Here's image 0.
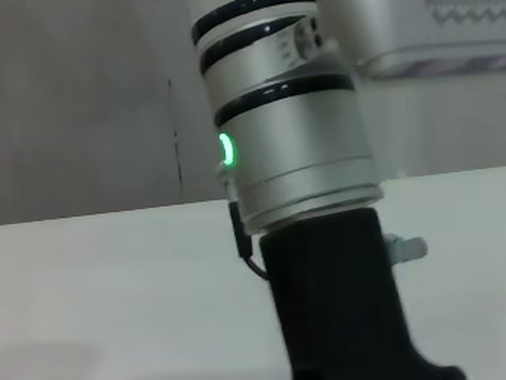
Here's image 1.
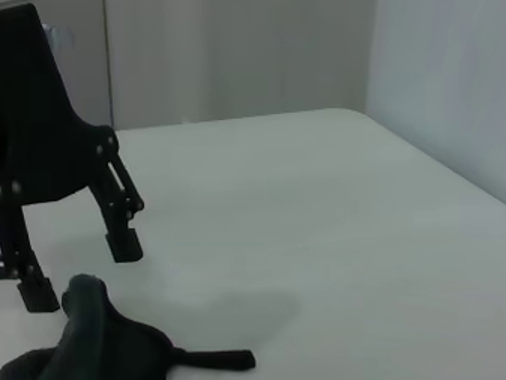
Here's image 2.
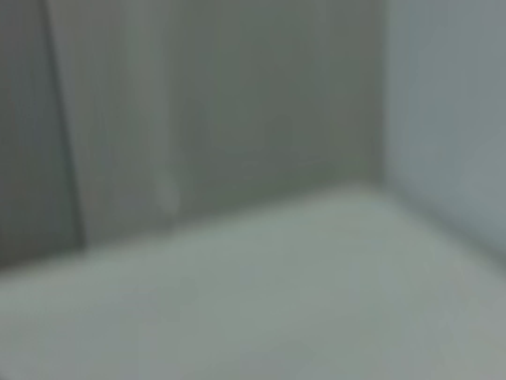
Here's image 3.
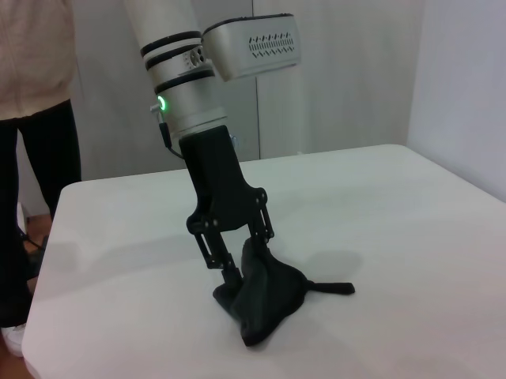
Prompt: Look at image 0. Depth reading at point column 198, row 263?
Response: 27.1 inches.

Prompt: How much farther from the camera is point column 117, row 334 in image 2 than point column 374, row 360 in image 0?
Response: 15.4 inches.

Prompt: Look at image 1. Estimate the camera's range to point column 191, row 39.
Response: 66.6 inches.

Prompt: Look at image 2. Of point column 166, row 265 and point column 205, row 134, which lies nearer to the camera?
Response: Point column 166, row 265.

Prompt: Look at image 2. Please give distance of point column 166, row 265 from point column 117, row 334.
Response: 3.5 inches.

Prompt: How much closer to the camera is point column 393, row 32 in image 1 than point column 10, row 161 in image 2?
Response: 48.8 inches.

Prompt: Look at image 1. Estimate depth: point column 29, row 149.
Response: 17.0 inches.

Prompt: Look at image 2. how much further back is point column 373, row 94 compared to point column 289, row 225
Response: 11.4 inches.

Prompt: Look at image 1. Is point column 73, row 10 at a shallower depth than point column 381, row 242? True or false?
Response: False.

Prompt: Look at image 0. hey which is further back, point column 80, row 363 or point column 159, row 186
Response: Point column 159, row 186.

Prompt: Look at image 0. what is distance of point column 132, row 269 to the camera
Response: 26.9 inches.

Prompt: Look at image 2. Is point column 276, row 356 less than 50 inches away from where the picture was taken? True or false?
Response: True.

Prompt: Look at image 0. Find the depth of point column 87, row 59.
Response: 79.5 inches.

